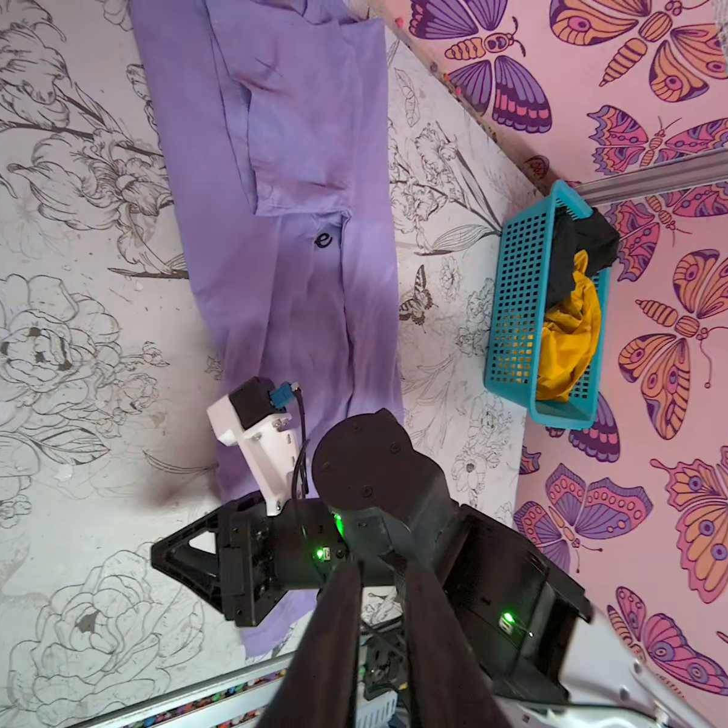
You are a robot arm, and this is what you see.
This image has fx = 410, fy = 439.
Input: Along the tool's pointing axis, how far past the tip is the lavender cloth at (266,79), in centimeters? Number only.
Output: 40.6
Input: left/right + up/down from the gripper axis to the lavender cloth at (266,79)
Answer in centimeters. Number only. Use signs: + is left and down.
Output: (11.7, -13.4)
